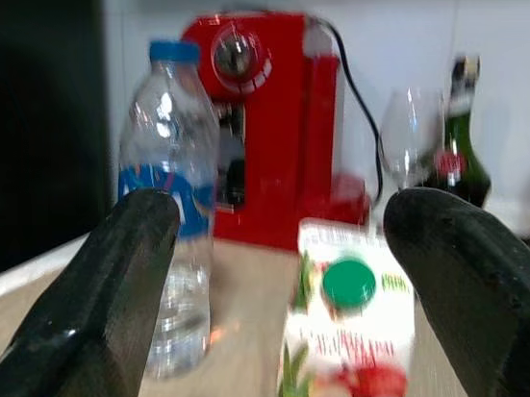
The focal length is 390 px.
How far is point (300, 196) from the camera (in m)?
0.466
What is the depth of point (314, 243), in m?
0.228
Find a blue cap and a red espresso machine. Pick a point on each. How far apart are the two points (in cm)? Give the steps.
Blue cap: pixel (176, 51), depth ~ 22.3 cm
Red espresso machine: pixel (269, 65), depth ~ 43.9 cm
Gap across the image ~ 8.2 cm
Depth gap = 43.9 - 22.3 = 21.6 cm
Distance = sqrt(gap across the image**2 + depth gap**2) = sqrt(8.2**2 + 21.6**2) = 23.1 cm
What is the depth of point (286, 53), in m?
0.431
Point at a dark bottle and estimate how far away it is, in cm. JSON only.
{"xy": [460, 174], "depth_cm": 48.0}
